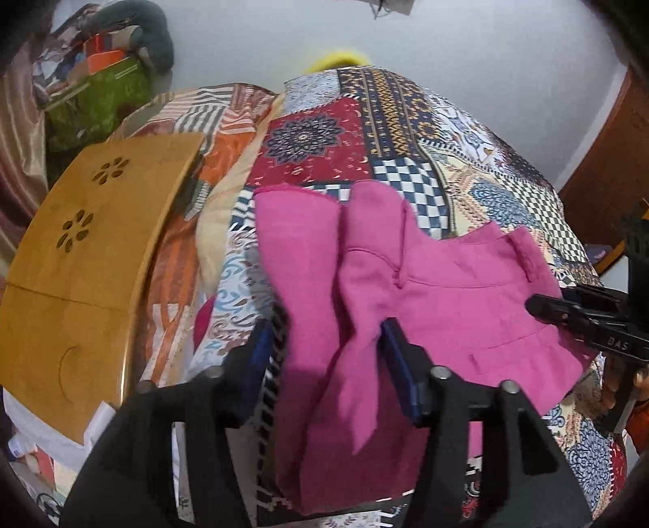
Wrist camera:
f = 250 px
Measure how much further back the spot at pixel (435, 121) is relative to the spot at pixel (351, 234). Report lengths in centimetres. Roughly is fine. Just the number. 26
In three-dimensional space, how far apart are the spot at pixel (381, 358) and the spot at pixel (306, 145) (centimetres)? Roughly is fine. Just the number. 30
how far away is the spot at pixel (351, 234) from the spot at pixel (243, 139)
Report lengths in centimetres. Roughly is fine. Just the number. 50
Need the closer of the spot at pixel (243, 139) and the spot at pixel (535, 269) to the camera. spot at pixel (535, 269)
How much further from the lens than the spot at pixel (306, 145) is the spot at pixel (477, 125) (centimetres)? Roughly is fine. Just the number. 14
the depth at the spot at pixel (381, 358) (centimetres)? Roughly is fine. Just the number. 11
